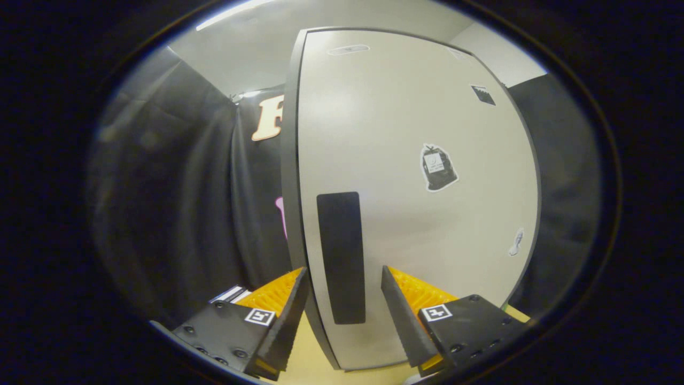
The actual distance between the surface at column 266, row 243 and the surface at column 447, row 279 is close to 27 in.
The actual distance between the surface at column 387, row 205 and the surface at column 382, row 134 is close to 3 in.
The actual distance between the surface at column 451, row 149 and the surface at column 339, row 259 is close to 6 in.
